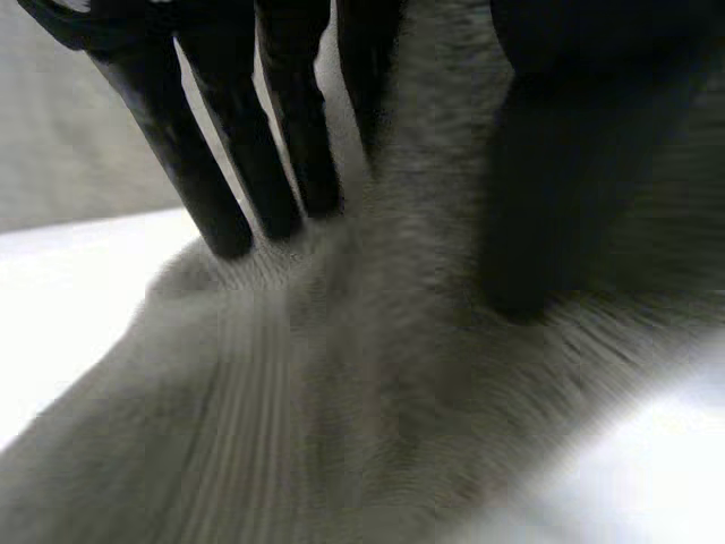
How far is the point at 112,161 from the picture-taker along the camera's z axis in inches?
22.48

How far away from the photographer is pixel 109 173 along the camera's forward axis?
57.3cm

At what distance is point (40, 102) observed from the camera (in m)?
0.510

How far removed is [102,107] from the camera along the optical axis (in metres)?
0.550

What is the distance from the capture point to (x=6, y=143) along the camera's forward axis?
1.639 ft

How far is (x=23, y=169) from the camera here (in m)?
0.515

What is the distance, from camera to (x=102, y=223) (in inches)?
21.69

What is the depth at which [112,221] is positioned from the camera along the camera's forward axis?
557 millimetres
